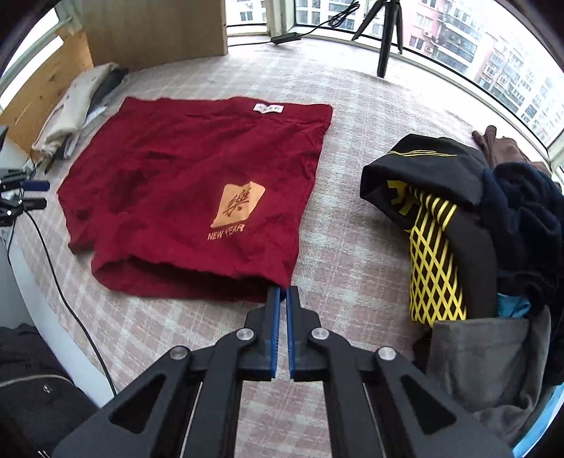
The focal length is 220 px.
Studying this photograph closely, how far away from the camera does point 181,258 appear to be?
0.567ft

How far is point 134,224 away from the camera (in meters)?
0.192

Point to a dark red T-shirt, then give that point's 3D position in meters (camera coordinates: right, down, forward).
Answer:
[182,197], at (-0.098, -0.038, 0.197)

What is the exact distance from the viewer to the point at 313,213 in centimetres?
19.4

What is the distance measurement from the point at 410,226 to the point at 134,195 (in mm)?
282

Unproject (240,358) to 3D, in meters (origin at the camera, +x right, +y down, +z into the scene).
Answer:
(-0.015, 0.043, 0.067)

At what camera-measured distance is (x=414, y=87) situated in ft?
0.883

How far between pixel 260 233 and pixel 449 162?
17.6cm

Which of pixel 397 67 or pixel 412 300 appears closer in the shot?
pixel 412 300

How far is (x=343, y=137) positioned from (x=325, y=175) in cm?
6.2

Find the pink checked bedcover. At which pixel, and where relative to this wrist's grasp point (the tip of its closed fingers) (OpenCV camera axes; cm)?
(353, 226), offset (6.3, -4.5, 5.9)

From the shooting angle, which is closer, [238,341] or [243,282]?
[238,341]

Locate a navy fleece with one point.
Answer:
(521, 219)

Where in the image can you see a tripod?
[386,39]

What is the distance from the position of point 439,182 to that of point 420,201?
0.023m

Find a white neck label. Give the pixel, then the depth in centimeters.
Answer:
(268, 107), 23.4 centimeters

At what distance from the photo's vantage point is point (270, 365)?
0.215 feet

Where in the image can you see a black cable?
[65, 302]

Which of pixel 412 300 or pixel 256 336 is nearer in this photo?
pixel 256 336

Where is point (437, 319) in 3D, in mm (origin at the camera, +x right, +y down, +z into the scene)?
(98, 53, 105)

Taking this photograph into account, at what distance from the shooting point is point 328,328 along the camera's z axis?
6.36 inches

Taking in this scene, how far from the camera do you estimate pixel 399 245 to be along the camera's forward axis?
0.591 feet

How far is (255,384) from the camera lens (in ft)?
0.484
